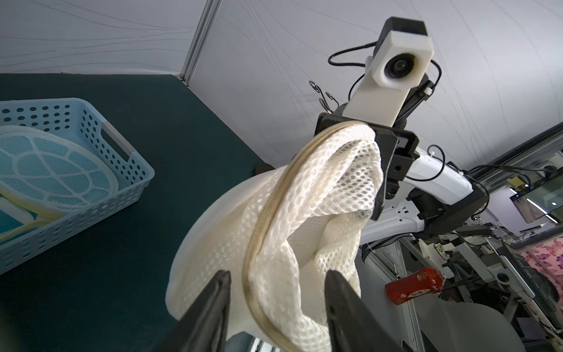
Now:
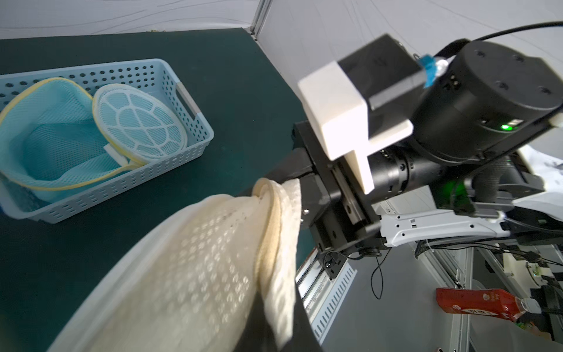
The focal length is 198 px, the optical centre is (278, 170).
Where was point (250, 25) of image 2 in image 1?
[180, 72]
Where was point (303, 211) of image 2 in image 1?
moved
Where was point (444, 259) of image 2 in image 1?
[383, 257]
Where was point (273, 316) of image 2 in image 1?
moved
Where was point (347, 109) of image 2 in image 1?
moved
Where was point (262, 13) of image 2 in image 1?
[191, 63]
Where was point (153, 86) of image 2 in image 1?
[67, 128]
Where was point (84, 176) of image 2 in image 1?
out of view
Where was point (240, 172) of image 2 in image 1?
[188, 212]
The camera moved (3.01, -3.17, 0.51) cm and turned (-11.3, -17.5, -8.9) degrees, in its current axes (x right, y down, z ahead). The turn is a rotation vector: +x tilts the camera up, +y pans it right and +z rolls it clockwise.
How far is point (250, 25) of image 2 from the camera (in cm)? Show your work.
In image 1: (180, 72)
Lens distortion: small, but non-square pixels can throw off triangulation
Estimated depth ≈ 79.0 cm
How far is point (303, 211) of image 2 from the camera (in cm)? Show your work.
In image 1: it moved, so can't triangulate
Estimated depth ≈ 14.2 cm
